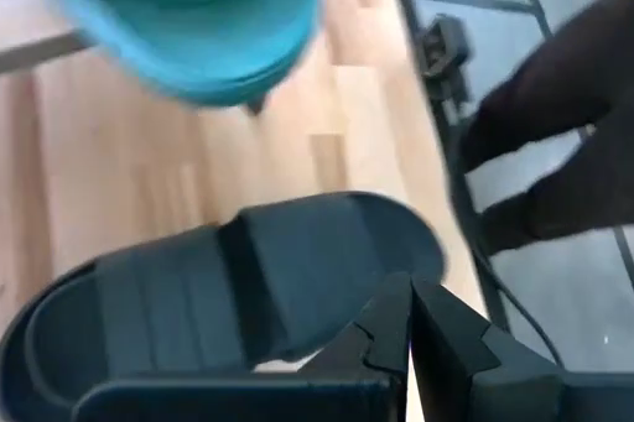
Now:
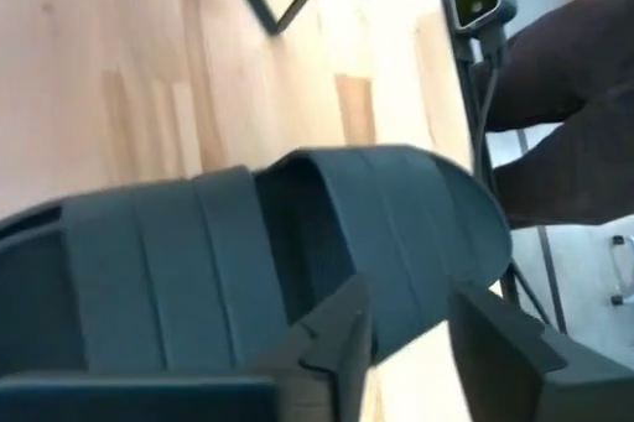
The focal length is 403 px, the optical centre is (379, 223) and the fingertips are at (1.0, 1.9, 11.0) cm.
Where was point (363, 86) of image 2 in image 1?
[334, 140]
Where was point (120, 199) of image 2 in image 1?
[128, 256]
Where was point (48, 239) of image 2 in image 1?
[88, 285]
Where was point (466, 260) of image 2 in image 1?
[383, 274]
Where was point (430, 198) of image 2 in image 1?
[348, 231]
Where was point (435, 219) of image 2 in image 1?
[355, 246]
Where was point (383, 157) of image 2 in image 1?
[307, 206]
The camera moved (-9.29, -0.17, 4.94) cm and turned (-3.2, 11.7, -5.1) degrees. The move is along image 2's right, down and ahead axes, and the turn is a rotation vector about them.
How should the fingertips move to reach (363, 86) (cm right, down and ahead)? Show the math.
Same point in image 1: (334, 140)
Lens distortion: small
Without the rotation = (334, 140) rotated by (3.2, -11.7, 5.1) degrees = (256, 104)
Parallax in x = 256 - 363 = -107 px
Pixels from centre = 256 - 379 = -123 px
Depth = (focal length * move right - pixels from centre * move ahead) / parallax = (403 * (-9.29) - (-123) * 4.94) / (-107) = (-3743.87 - (-607.62)) / (-107) = -3136.25 / (-107) = 29.3 cm
Right of the camera: about -1.1 cm
Down from the camera: about -10.1 cm
Offset = (right, down, depth) - fingertips = (-1.1, -10.1, 29.3) - (1.0, 1.9, 11.0) = (-2.1, -12.0, 18.3) cm
If I closed now, would that point be between the fingertips? no
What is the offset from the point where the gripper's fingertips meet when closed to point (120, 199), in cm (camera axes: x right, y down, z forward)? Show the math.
Same point in image 1: (128, 256)
Lens distortion: small
Without the rotation = (128, 256) rotated by (3.2, -11.7, 5.1) degrees = (-6, 207)
Parallax in x = -6 - 120 = -126 px
Pixels from centre = -6 - 379 = -385 px
Depth = (focal length * move right - pixels from centre * move ahead) / parallax = (403 * (-9.29) - (-385) * 4.94) / (-126) = (-3743.87 - (-1901.9)) / (-126) = -1841.97 / (-126) = 14.6 cm
Right of the camera = (x - centre x) * depth / focal length = (120 - 379) * 14.6 / 403 = -9.4 cm
Down from the camera = (y - centre y) * depth / focal length = (199 - 223) * 14.6 / 403 = -0.9 cm
Offset = (right, down, depth) - fingertips = (-9.4, -0.9, 14.6) - (1.0, 1.9, 11.0) = (-10.4, -2.8, 3.6) cm
If I closed now, would that point be between the fingertips? no
